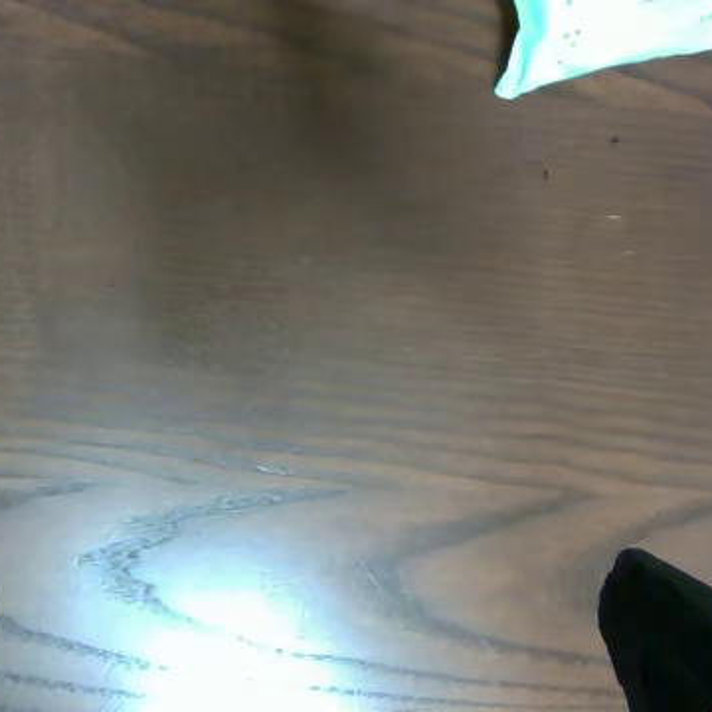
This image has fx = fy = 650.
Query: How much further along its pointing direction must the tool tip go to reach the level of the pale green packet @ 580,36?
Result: 10.0 inches
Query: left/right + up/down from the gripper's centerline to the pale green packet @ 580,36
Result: right: 5.2 inches, up: 3.0 inches
